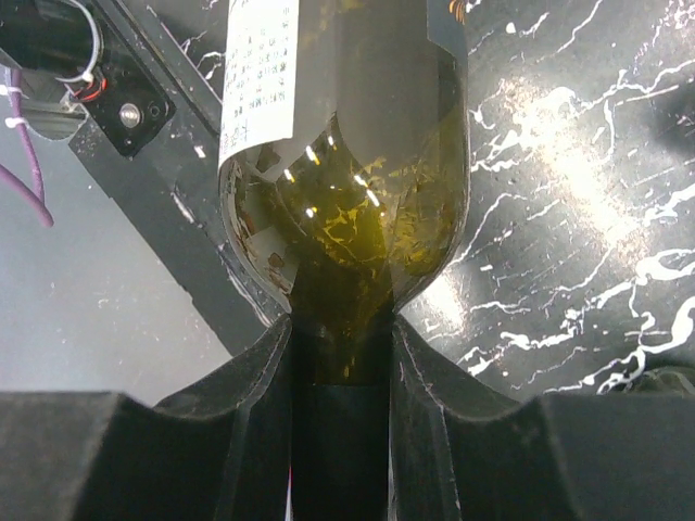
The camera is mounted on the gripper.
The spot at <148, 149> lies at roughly 37.8 cm from the camera.
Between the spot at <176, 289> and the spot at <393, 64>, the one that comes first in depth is the spot at <393, 64>.
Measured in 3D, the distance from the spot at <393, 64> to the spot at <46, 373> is 55.3 cm.
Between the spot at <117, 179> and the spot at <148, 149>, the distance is 4.6 cm.
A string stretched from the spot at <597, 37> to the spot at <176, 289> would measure 38.7 cm.
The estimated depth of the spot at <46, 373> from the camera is 48.4 cm.
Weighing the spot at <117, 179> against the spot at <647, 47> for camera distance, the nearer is the spot at <647, 47>.
